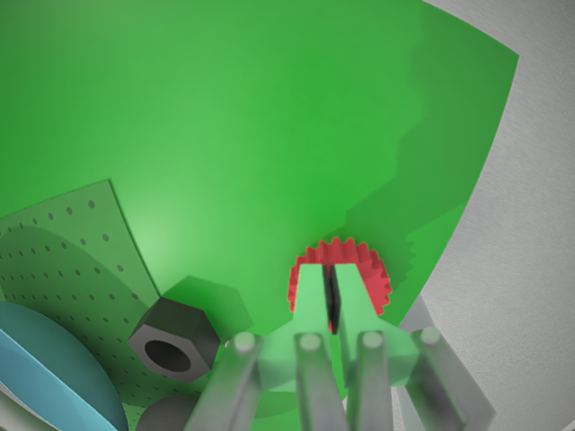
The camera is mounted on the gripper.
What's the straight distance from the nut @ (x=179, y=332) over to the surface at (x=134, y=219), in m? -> 0.053 m
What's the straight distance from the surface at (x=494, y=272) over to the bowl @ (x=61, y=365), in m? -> 1.239 m
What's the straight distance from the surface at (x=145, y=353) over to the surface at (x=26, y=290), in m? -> 0.119 m
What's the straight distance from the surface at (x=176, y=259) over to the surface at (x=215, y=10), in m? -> 0.101 m
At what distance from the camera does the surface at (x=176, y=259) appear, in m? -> 0.123 m
